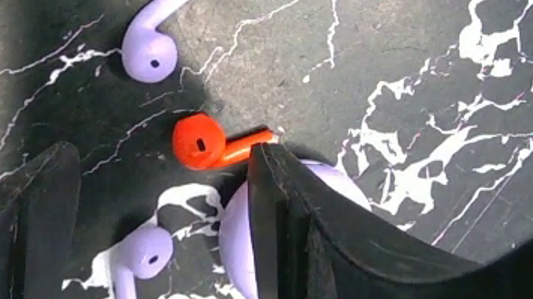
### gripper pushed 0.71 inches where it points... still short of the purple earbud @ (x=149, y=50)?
Yes.

